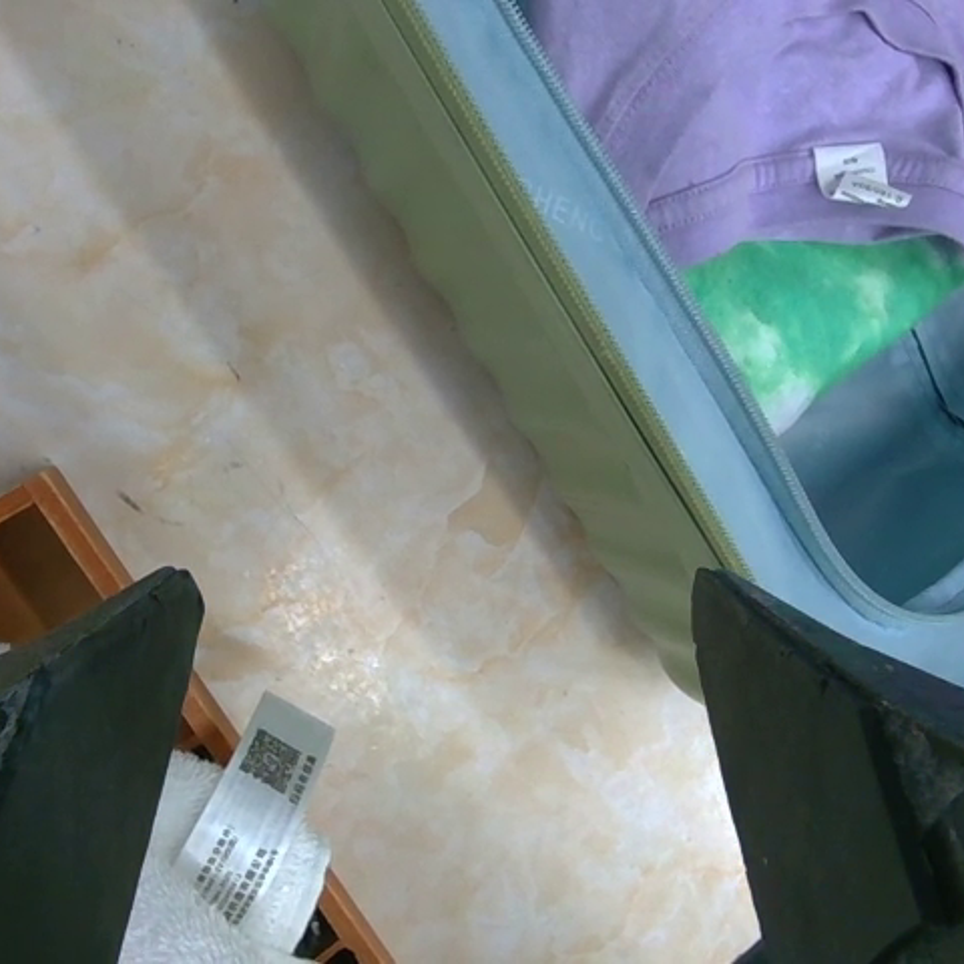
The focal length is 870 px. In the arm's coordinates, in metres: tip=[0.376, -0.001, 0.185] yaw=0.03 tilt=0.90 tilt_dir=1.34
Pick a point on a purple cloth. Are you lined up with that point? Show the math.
Purple cloth: at (719, 85)
Spot straight below the gripper: (293, 532)
Gap right in the image: about 0.123 m
Gap up in the image: about 0.145 m
Image right, in the arm's axes = (cos(yaw), sin(yaw)) = (cos(0.03), sin(0.03)) = (1.000, 0.030)
Image up, in the arm's axes = (-sin(yaw), cos(yaw)) = (-0.030, 1.000)
Move = gap right * image right + gap up * image up = 0.123 * (1.000, 0.030) + 0.145 * (-0.030, 1.000) = (0.119, 0.149) m
Goal = tip + move = (0.376, -0.001) + (0.119, 0.149) = (0.495, 0.148) m
Distance to move = sqrt(0.119^2 + 0.149^2) = 0.191 m
Lined up (within 0.02 m)? 0.191 >= 0.02, so no
